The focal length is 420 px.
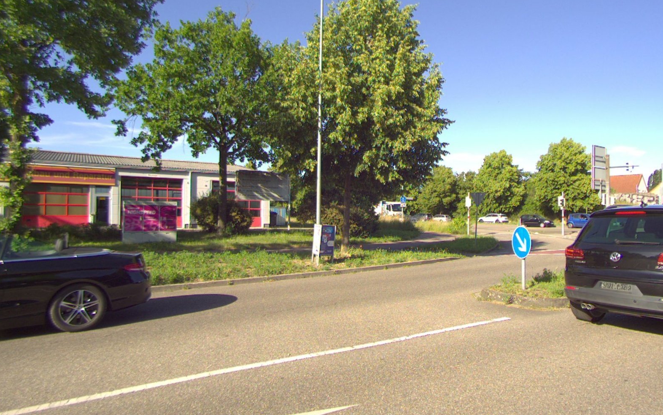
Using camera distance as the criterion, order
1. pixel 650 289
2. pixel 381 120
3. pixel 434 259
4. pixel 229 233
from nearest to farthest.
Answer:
pixel 650 289
pixel 381 120
pixel 434 259
pixel 229 233

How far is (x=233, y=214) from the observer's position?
814 inches

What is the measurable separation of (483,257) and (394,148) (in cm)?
580

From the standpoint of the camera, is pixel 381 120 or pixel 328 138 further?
pixel 328 138

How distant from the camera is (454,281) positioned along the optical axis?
32.0 ft

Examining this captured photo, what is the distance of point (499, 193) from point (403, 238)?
51.4 metres

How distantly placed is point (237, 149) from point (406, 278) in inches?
554

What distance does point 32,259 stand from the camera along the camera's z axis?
5.61 metres

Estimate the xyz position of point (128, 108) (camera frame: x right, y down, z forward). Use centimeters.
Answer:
(-858, -401, 1798)

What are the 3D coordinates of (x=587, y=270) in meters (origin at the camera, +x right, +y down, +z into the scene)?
(3.42, 0.81, 5.40)

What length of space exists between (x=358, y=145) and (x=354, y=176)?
1117 millimetres

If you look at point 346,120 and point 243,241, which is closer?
point 346,120

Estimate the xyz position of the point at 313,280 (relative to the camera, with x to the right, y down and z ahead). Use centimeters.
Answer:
(-43, 171, 1018)

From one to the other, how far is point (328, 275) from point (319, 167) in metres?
4.42

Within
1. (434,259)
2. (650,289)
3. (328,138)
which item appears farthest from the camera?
(434,259)

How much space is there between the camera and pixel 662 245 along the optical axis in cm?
468

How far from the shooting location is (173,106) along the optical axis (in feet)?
56.2

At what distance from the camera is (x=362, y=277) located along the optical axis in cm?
1042

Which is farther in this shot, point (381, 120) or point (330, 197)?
point (330, 197)

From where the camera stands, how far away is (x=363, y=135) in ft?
46.7

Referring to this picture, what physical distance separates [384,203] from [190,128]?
42983 mm

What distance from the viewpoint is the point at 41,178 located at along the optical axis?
26184 millimetres

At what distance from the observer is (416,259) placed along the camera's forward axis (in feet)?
46.6
